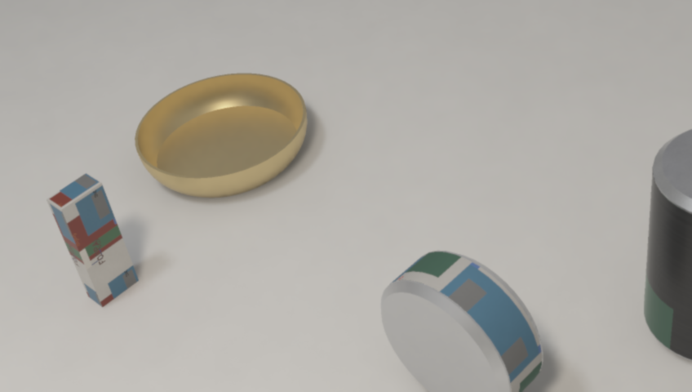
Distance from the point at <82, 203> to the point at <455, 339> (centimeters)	24
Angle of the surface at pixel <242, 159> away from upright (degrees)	90
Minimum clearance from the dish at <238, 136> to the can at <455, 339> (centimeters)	17
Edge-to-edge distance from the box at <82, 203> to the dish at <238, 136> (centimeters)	7
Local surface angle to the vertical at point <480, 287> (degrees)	70
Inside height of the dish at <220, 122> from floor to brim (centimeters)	2
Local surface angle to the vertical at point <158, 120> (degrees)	14
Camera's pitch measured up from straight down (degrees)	50
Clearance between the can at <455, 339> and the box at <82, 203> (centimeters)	18
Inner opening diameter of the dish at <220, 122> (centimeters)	12
